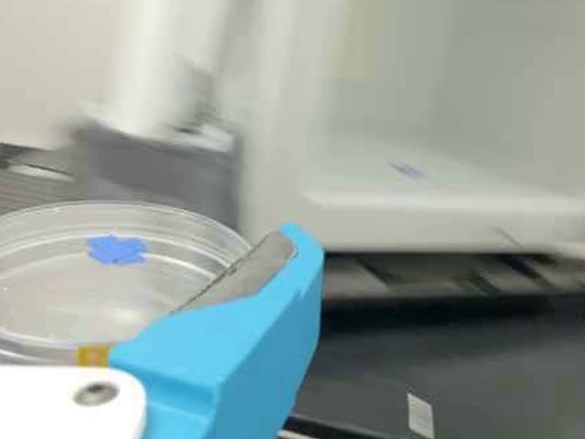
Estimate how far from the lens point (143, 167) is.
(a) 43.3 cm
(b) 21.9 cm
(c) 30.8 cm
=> (c) 30.8 cm
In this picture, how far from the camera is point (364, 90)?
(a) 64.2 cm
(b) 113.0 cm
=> (a) 64.2 cm
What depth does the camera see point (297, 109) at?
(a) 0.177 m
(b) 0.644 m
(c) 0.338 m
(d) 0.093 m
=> (c) 0.338 m
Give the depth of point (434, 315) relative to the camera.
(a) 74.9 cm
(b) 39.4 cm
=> (b) 39.4 cm
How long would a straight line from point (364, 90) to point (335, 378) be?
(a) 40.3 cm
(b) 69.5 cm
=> (a) 40.3 cm
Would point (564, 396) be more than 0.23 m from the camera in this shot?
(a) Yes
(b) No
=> (a) Yes
